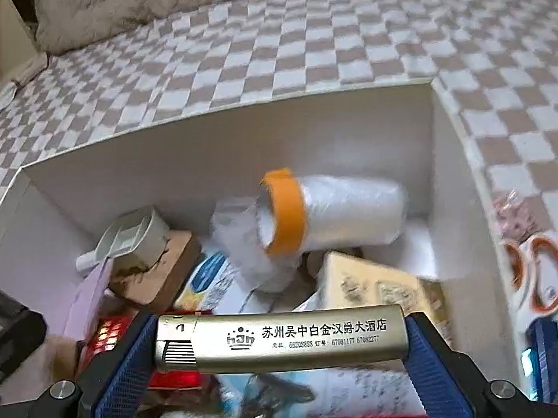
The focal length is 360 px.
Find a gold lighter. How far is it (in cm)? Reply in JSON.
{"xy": [283, 342], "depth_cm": 10.5}
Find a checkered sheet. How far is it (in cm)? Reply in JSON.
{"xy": [395, 56], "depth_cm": 39.1}
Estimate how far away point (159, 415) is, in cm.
19.0
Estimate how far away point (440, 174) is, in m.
0.182
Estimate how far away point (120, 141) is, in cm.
21.3
